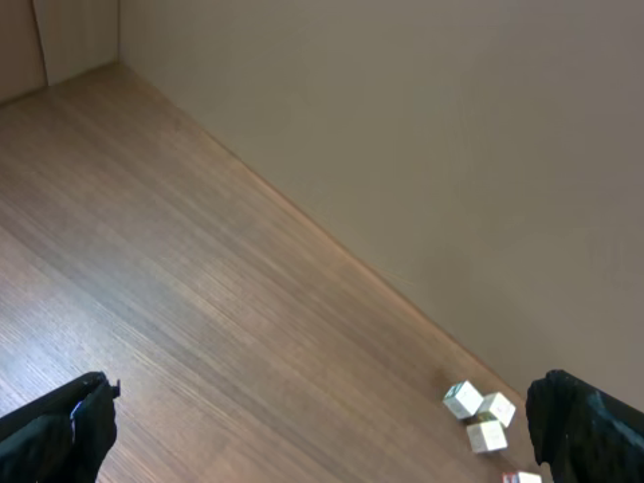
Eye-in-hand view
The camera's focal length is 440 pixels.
Q: How much deeper does the surface at <592, 354> sit in the image than the surface at <637, 165>? [cm] Round it.
A: 13
Q: Quick one: depth of the surface at <0, 191>? [cm] Round it.
A: 49
Q: For this image, determine the depth of the surface at <171, 369>. [cm] Round it.
A: 45
Q: Distance between the surface at <0, 191> and the surface at <558, 153> please
[cm] Round it.
A: 58
Q: Where along the depth axis is the surface at <266, 165>, counting from the camera? [cm] Round it.
A: 61
Q: Estimate depth: the surface at <440, 260>. [cm] Round it.
A: 53
